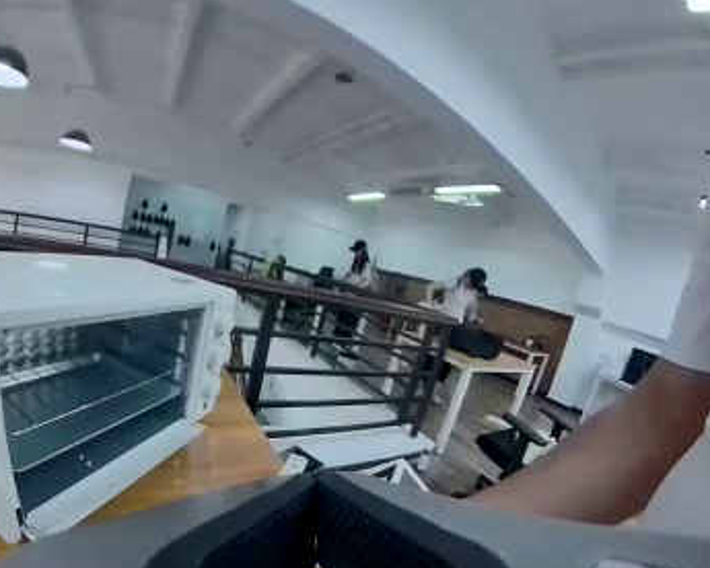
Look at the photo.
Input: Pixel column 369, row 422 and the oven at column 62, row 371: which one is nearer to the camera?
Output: The nearer one is the oven at column 62, row 371.
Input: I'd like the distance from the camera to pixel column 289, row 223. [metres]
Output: It's roughly 5.912 metres from the lens.
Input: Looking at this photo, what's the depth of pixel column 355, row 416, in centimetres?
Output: Approximately 205.3 centimetres.
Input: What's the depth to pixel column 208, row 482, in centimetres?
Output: It's about 40.2 centimetres away.
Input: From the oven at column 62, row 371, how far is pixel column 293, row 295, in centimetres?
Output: About 103.9 centimetres apart.
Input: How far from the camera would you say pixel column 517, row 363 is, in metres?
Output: About 2.723 metres.
